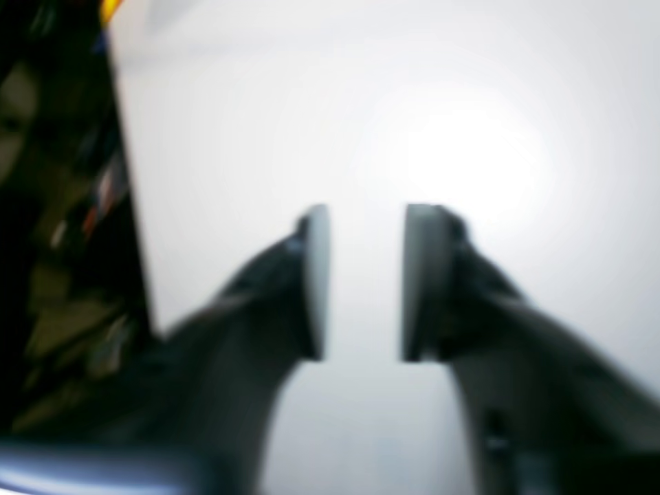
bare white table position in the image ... (542,137)
